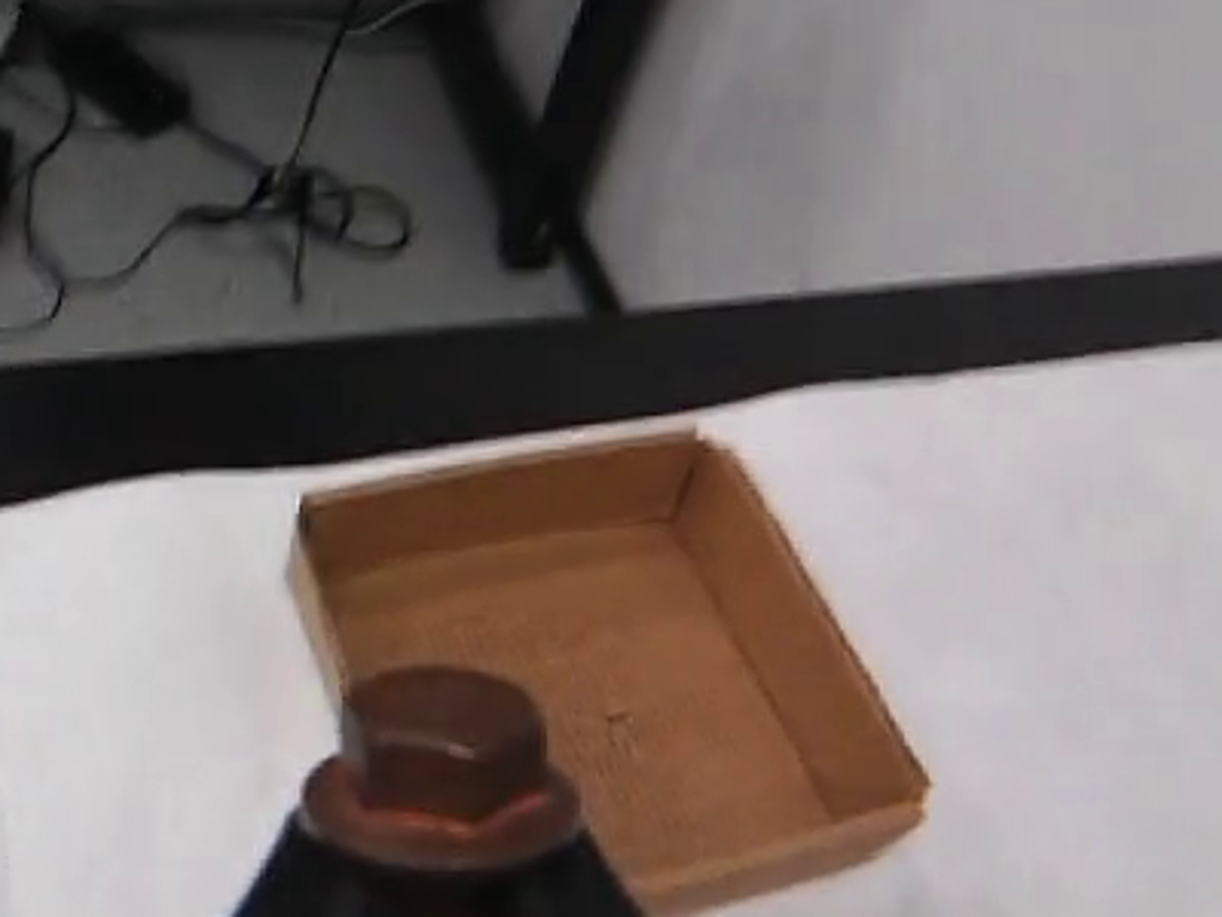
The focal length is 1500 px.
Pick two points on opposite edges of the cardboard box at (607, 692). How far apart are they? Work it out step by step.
Physical span ~ 15.8 cm
Edge pixels: (472, 465), (729, 898)
Span in the image = sqrt((729 - 472)**2 + (898 - 465)**2) = 504 px
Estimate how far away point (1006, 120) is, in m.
1.10
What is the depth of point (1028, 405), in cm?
63.5
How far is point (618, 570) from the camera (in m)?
0.54
